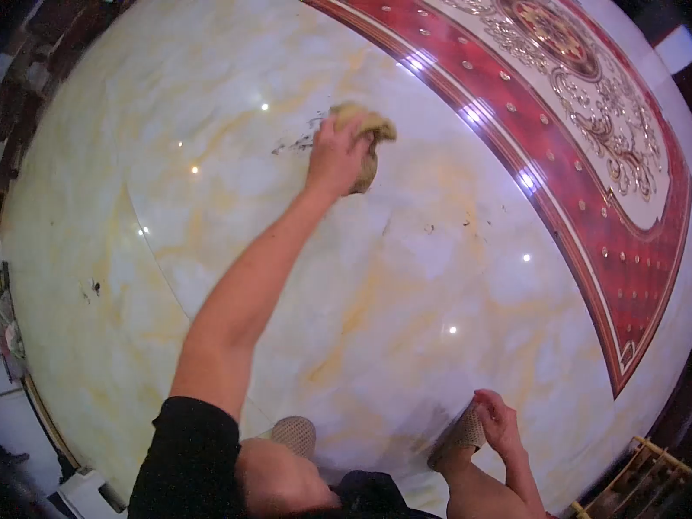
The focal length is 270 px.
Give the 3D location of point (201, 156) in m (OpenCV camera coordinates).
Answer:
(-0.366, -0.258, 0.563)

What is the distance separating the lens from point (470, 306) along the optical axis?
52.2 centimetres

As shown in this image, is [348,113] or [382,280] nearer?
[348,113]

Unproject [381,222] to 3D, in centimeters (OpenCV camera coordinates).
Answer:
(7.1, -7.3, 52.4)

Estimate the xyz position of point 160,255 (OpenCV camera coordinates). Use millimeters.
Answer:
(-468, -10, 550)

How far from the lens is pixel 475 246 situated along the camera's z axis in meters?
0.517

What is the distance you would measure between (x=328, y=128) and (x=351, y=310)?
34.4 cm

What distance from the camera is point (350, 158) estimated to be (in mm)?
346

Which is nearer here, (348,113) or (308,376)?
(348,113)

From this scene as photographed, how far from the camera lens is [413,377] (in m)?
0.522

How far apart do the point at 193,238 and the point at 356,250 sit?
38.1 centimetres

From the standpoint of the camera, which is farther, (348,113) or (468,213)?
(468,213)

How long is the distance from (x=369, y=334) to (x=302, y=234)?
30.0cm

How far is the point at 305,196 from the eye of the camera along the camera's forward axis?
32.3 cm

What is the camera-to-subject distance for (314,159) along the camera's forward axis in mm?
351

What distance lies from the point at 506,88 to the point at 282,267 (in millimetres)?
722

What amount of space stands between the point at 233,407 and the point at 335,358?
13.68 inches

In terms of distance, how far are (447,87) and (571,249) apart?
1.658ft

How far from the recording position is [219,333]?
0.230 m

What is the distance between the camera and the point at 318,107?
0.533m

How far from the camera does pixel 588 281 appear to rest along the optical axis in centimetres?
47.9
